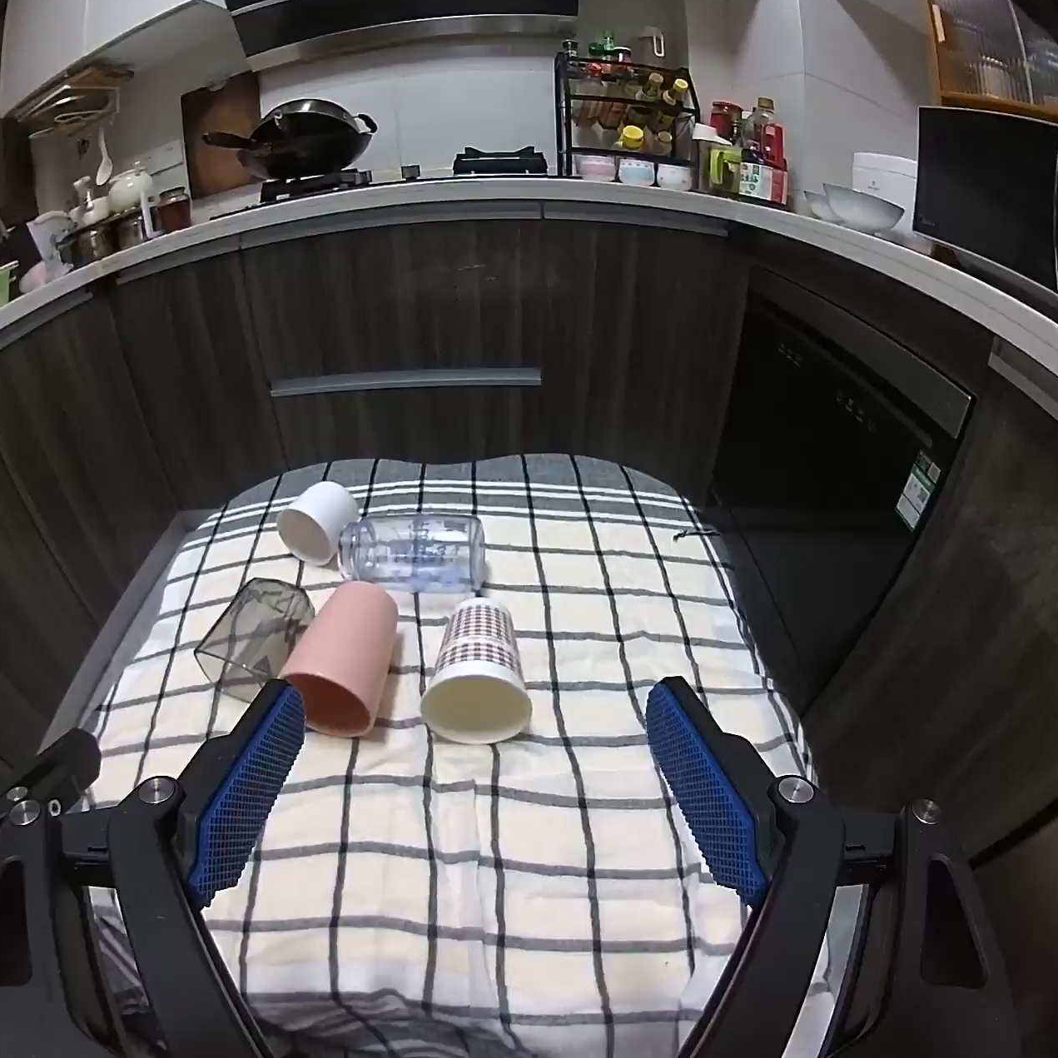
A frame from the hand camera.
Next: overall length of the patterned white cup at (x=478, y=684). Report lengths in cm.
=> 10.2
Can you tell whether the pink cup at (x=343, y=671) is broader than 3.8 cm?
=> yes
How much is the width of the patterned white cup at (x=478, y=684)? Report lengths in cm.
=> 6.3
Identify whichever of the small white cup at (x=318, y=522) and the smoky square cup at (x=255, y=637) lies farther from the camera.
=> small white cup
